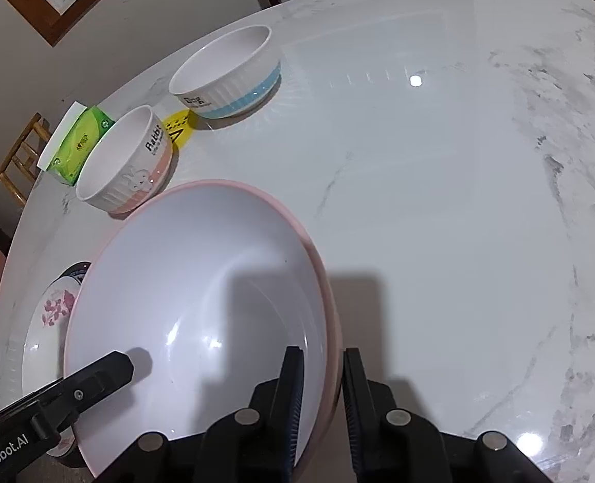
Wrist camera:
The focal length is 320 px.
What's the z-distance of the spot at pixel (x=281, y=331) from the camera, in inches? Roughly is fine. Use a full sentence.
The depth of the spot at pixel (x=281, y=331) is 7 inches.
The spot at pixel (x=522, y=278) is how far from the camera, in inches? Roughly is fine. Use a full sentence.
The estimated depth of the spot at pixel (x=522, y=278) from the camera is 6 inches.
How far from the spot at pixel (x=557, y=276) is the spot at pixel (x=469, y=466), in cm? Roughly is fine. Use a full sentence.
The segment joining the spot at pixel (x=469, y=466) and the spot at pixel (x=557, y=276) has a length of 13 centimetres.
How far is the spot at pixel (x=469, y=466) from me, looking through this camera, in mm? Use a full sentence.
The spot at pixel (x=469, y=466) has a depth from the camera of 54 millimetres.
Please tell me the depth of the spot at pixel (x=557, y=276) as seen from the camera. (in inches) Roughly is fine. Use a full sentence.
The camera is separated from the spot at pixel (x=557, y=276) by 5 inches.
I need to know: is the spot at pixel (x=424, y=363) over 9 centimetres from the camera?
Yes.
